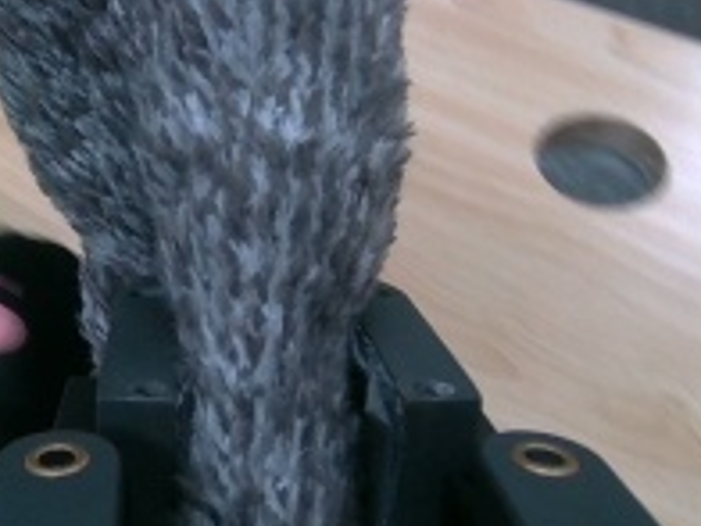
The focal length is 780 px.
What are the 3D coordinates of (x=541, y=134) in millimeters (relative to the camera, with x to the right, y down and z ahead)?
(77, -53, 348)

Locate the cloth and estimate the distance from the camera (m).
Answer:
(248,220), 0.086 m

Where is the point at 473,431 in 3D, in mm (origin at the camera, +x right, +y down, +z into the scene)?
(12, 17, 81)

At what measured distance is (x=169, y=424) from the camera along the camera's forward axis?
7.7 centimetres

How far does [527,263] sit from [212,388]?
0.792ft

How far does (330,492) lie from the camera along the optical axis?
81 millimetres

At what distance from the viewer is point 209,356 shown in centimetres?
8.3

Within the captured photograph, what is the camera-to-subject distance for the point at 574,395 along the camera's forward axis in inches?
11.03

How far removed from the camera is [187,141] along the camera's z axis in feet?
0.288

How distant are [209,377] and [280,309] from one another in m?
0.011

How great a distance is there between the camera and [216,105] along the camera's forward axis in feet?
0.288

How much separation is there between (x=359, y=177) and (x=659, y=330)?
0.234 meters

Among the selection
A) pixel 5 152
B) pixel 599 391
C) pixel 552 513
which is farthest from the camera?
pixel 5 152

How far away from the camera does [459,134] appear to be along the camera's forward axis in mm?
344

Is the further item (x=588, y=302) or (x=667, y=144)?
(x=667, y=144)

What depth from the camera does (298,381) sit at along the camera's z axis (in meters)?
0.083

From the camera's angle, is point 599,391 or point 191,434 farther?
point 599,391
